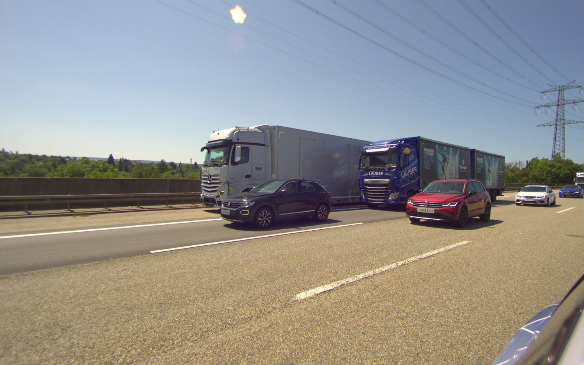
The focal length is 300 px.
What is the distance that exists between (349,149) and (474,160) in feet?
35.3

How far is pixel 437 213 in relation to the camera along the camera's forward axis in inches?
401

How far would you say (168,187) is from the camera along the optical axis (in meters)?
16.0

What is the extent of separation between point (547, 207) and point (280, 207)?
19.1 meters

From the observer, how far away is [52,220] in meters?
10.5

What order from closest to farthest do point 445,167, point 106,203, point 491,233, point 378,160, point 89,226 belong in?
point 491,233 < point 89,226 < point 106,203 < point 378,160 < point 445,167

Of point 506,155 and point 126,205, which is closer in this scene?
point 126,205

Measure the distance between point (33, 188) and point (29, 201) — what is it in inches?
50.9

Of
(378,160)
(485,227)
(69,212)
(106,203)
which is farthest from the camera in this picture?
(378,160)

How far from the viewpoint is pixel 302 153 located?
1575 centimetres

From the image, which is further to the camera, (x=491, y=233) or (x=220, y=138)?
(x=220, y=138)

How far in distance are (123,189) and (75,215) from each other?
111 inches

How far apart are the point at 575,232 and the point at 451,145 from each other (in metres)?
10.8

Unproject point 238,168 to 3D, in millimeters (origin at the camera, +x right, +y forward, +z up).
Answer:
(-2185, 13280, 422)

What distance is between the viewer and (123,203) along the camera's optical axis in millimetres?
14575

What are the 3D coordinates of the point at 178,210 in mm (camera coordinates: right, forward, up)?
(-5237, 14434, -1422)

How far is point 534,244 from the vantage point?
7.31m

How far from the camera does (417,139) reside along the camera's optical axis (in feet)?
54.3

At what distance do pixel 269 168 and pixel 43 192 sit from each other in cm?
961

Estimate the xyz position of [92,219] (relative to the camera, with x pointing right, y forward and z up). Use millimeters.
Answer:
(-7151, 11027, -1413)

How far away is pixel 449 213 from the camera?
9880 millimetres

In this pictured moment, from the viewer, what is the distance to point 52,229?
8.88 meters

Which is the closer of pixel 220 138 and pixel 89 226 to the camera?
pixel 89 226
